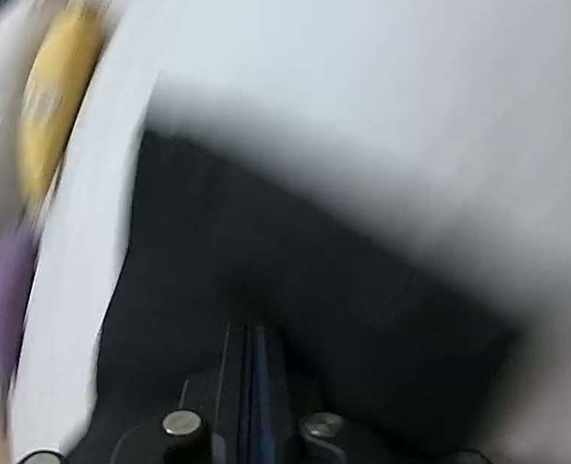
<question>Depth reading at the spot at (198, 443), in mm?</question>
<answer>About 75 mm.</answer>
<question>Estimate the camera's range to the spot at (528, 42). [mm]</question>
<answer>About 95 mm.</answer>
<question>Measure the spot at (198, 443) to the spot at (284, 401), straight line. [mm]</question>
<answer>About 20 mm.</answer>
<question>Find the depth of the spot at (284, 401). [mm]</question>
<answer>About 86 mm.</answer>
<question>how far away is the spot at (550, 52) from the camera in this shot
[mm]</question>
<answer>About 90 mm.</answer>
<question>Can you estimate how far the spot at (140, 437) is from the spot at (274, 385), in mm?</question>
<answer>About 31 mm.</answer>
